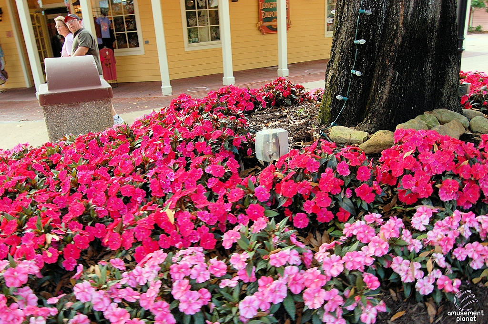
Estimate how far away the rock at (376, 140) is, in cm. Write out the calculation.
Edge pixels: (360, 149), (393, 133)
Real size ≈ 25.9 cm
Apparent size = √((393 - 360)² + (149 - 133)²) = 37 px
Focal length ≈ 380 px
Depth = focal length × real size / apparent size = 380 × 25.9 / 37 = 266.0 cm
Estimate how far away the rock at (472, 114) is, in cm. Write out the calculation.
Edge pixels: (462, 114), (484, 116)
Real size ≈ 18.8 cm
Apparent size = √((484 - 462)² + (116 - 114)²) = 22 px
Depth = focal length × real size / apparent size = 380 × 18.8 / 22 = 324.7 cm
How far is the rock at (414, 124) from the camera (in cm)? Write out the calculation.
Edge pixels: (396, 126), (428, 128)
Real size ≈ 23.2 cm
Apparent size = √((428 - 396)² + (128 - 126)²) = 32 px
Depth = focal length × real size / apparent size = 380 × 23.2 / 32 = 275.5 cm
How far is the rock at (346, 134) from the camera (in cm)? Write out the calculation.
Edge pixels: (329, 133), (367, 138)
Real size ≈ 28.7 cm
Apparent size = √((367 - 329)² + (138 - 133)²) = 38 px
Depth = focal length × real size / apparent size = 380 × 28.7 / 38 = 287.0 cm
